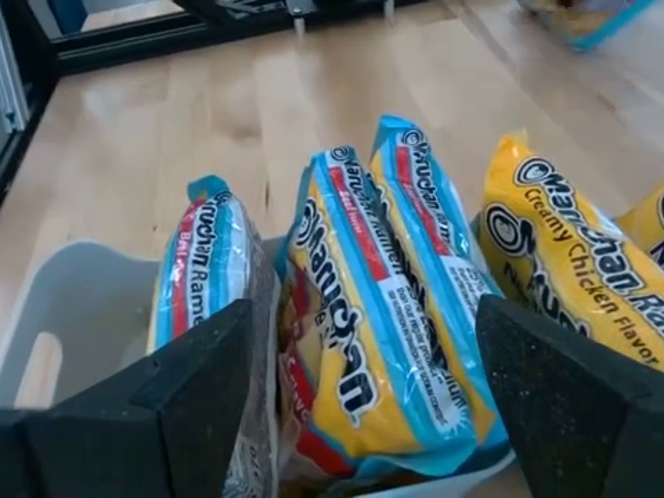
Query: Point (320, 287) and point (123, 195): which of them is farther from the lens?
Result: Point (123, 195)
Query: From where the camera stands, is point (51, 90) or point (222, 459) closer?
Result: Point (222, 459)
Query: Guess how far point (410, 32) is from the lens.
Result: Approx. 49.3 cm
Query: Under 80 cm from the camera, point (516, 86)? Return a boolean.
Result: True
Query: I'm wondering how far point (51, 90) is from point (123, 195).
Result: Approx. 25.0 cm
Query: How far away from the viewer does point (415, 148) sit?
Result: Approx. 19.2 cm
